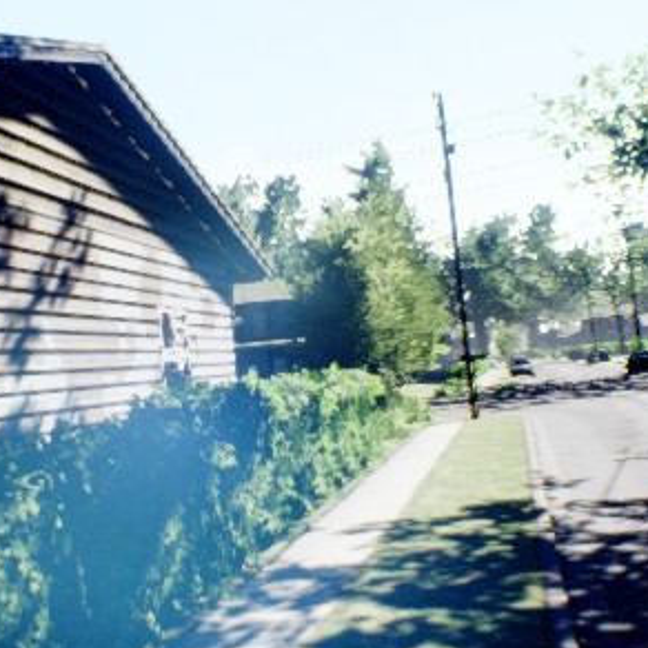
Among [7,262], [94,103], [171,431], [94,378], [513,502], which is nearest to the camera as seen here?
[171,431]

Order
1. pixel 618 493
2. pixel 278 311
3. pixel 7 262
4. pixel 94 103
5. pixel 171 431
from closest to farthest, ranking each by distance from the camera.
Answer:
pixel 171 431, pixel 7 262, pixel 94 103, pixel 618 493, pixel 278 311

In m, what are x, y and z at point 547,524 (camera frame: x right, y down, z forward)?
(2.86, 2.65, 9.86)

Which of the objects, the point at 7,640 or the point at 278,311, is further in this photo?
the point at 278,311

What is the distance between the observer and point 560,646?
582 centimetres

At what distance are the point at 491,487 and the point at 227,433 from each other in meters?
6.00

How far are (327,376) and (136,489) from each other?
275 inches

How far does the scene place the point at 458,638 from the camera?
606 centimetres

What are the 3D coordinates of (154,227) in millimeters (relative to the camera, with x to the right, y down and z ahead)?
(-2702, -1517, 10925)

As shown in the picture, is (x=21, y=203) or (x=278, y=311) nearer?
(x=21, y=203)

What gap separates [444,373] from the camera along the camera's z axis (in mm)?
66766

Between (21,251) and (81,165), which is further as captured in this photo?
(81,165)

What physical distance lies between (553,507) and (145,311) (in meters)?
6.92

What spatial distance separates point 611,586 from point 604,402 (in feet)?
79.5

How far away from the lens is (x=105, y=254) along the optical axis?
9.38 metres

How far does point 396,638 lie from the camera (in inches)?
240

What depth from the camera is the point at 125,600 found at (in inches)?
223

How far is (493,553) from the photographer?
28.1 ft

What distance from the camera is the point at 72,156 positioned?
8.84m

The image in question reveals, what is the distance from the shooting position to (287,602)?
7.15 metres

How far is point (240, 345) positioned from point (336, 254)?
111 feet

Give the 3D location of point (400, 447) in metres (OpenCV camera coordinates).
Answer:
(1.95, 3.34, 19.66)

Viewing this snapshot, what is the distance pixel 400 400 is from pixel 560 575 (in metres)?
15.1
